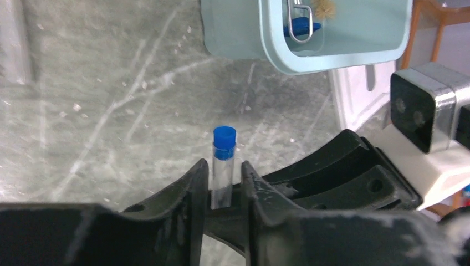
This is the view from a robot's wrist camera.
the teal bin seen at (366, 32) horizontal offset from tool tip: 16.9 cm to the right
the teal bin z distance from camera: 29.5 cm
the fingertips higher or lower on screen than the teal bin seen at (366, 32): lower
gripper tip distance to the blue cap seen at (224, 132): 2.6 cm
